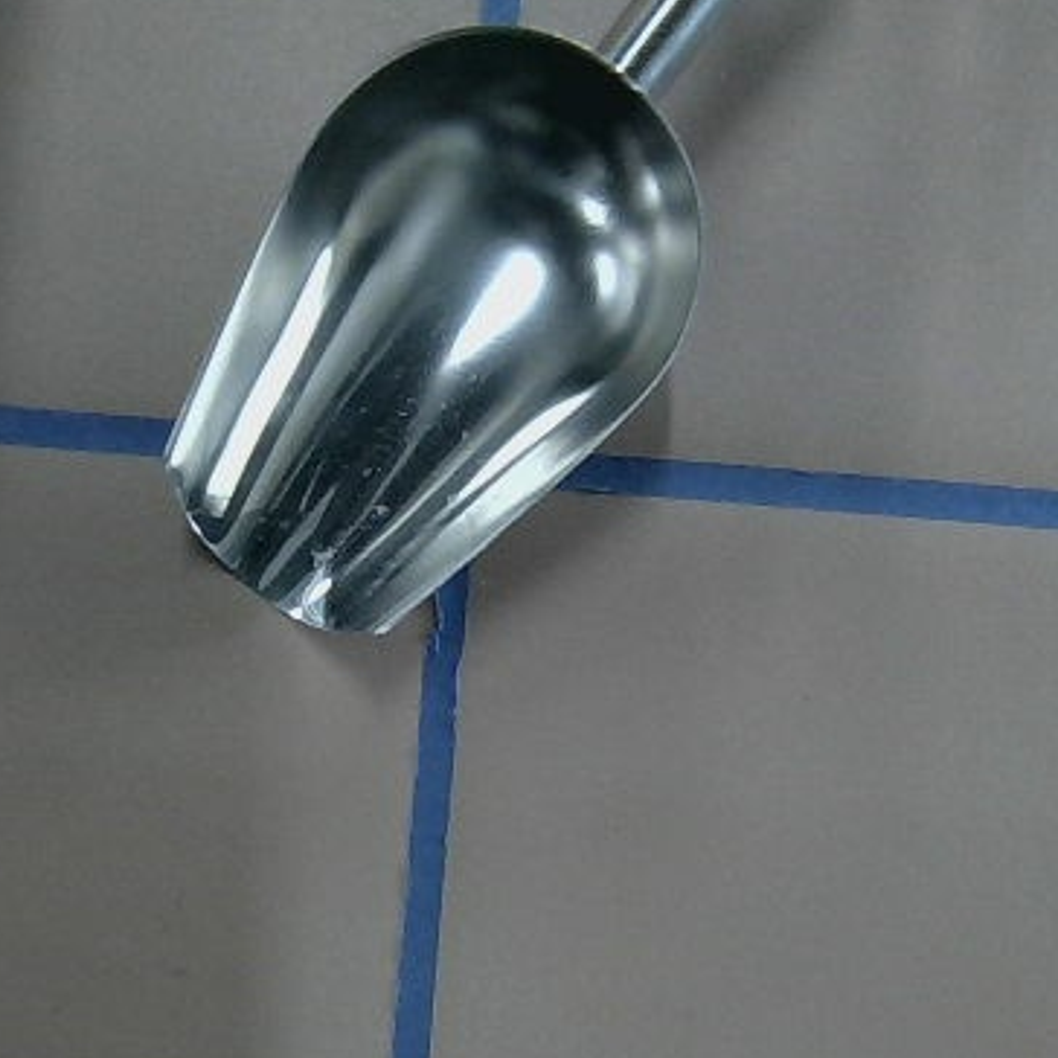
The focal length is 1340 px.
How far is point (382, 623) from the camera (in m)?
0.340
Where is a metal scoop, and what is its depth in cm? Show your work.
Pixel: (469, 292)
Endpoints: (305, 622), (590, 53)
Apparent size = sqrt((590 - 305)**2 + (622 - 53)**2) = 636 px
Physical size ~ 15.0 cm
Depth = focal length * physical size / apparent size = 1340 * 15.0 / 636 = 31.6 cm
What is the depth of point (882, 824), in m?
0.353
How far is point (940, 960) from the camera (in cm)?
35.4
